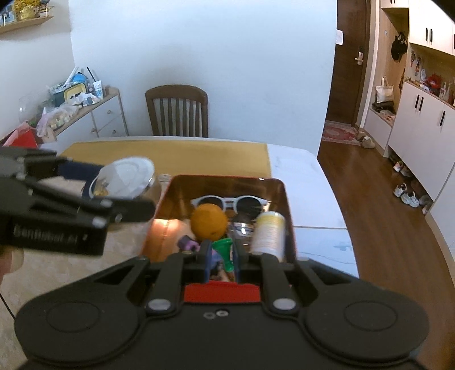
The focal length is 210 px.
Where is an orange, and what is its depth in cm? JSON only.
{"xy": [209, 220], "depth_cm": 27.6}
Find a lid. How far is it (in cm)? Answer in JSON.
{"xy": [127, 178], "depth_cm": 15.9}
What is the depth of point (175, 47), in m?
0.929
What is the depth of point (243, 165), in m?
0.464
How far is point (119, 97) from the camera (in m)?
1.139
